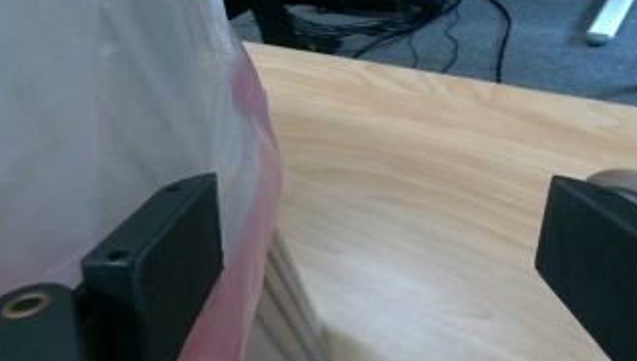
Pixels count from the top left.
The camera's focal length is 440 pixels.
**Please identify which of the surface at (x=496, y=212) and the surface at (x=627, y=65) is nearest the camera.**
The surface at (x=496, y=212).

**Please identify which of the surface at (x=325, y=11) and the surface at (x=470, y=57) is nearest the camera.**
The surface at (x=470, y=57).

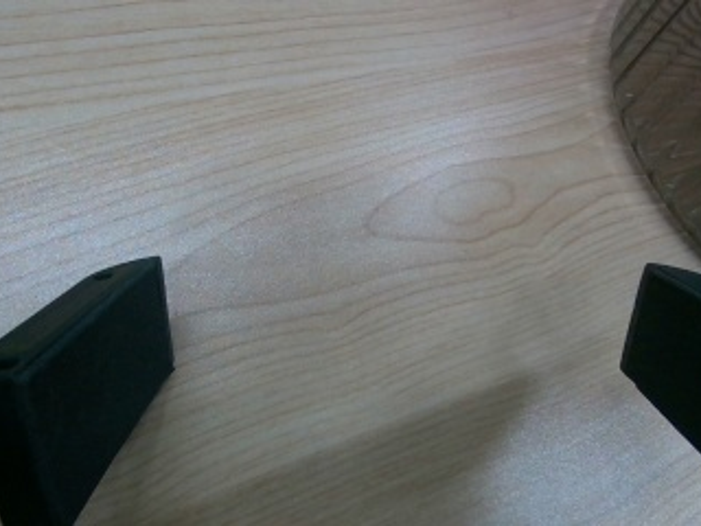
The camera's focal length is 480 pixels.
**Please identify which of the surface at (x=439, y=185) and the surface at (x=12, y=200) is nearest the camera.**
The surface at (x=12, y=200).

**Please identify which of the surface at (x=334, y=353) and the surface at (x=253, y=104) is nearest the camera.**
The surface at (x=334, y=353).

